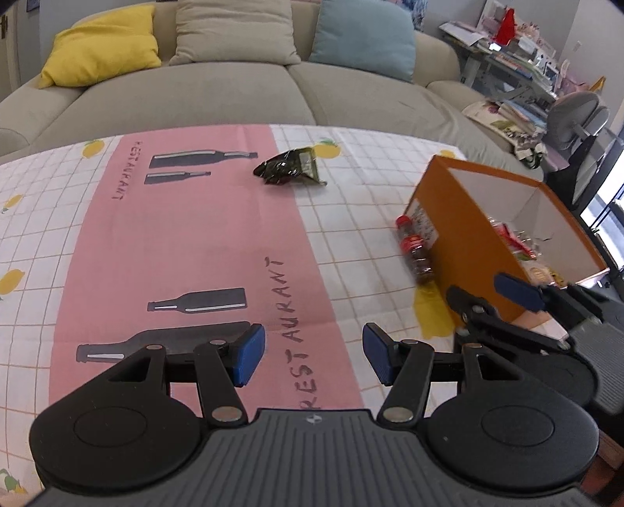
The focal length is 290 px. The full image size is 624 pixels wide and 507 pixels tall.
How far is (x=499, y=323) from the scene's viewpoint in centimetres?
14.0

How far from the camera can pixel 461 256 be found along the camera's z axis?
0.978ft

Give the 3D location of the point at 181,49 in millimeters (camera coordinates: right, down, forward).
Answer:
(-438, -695, 691)

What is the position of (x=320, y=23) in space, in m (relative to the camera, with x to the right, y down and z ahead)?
(0.022, -0.935, 0.861)

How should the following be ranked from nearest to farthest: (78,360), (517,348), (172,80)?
(517,348)
(78,360)
(172,80)

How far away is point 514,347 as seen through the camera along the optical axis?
0.118m

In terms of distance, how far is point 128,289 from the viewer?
0.257 meters

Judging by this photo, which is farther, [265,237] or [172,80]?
[172,80]

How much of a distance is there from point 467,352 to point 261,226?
296 millimetres

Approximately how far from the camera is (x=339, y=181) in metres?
0.442

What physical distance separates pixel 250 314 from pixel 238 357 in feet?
0.584

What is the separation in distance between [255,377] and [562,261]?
1.731 feet

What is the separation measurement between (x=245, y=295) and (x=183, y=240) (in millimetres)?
103

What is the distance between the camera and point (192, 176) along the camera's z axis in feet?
1.262

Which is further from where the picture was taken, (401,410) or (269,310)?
(269,310)

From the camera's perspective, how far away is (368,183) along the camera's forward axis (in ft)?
1.494

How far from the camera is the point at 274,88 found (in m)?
0.670

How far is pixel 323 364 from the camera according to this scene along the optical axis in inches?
10.02

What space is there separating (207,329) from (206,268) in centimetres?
7.1

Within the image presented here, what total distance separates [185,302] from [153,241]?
9.4 centimetres

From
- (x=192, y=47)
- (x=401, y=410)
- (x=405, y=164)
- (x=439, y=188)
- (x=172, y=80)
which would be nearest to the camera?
(x=401, y=410)

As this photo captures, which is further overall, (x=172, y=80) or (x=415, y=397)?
(x=172, y=80)

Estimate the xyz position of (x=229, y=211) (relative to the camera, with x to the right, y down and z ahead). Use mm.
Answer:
(-108, -63, 354)
